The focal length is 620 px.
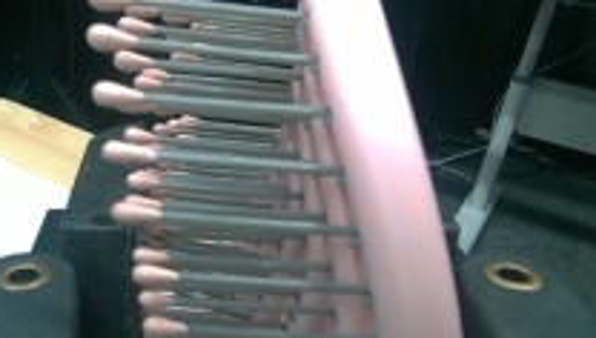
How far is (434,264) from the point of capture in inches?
2.78

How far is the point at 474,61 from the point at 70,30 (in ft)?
3.126

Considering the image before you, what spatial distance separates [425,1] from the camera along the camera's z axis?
5.098 feet

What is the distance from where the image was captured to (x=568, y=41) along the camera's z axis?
158.2 centimetres

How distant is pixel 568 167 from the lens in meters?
1.970

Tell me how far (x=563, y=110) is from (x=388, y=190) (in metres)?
1.591

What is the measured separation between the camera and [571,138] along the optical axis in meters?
1.569

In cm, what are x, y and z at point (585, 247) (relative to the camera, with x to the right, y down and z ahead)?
(68.7, 18.9, 169.5)

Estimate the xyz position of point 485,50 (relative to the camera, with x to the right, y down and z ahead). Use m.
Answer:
(0.426, -0.281, 1.551)

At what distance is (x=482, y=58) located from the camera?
5.110 ft

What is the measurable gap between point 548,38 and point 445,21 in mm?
243

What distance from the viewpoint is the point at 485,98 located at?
1.594m

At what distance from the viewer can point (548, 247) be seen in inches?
65.97

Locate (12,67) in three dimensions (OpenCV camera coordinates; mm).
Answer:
(-657, -235, 1339)

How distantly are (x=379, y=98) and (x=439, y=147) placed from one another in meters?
1.900

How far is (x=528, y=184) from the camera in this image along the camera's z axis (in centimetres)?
192.7
